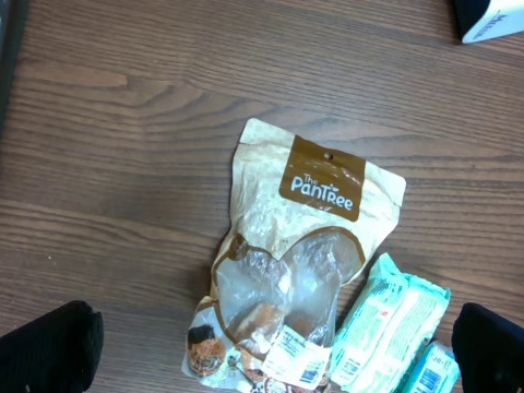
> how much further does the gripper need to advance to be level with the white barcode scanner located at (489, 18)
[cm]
The approach depth from the fingertips to the white barcode scanner located at (489, 18) is about 25.3 cm.
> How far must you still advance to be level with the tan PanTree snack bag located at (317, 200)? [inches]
The forward offset of the tan PanTree snack bag located at (317, 200) from the gripper's fingertips along the gripper's axis is 7.3 in.
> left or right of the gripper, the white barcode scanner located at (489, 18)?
Relative to the gripper, the white barcode scanner located at (489, 18) is on the right.
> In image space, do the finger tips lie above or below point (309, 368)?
In the photo, the finger tips are above point (309, 368).
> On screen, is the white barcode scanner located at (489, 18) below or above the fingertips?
The white barcode scanner located at (489, 18) appears above the fingertips in the frame.
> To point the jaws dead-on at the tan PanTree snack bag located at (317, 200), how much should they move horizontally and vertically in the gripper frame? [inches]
The sideways and vertical offset from the gripper's axis to the tan PanTree snack bag located at (317, 200) is 1.6 in to the right and 2.2 in down.
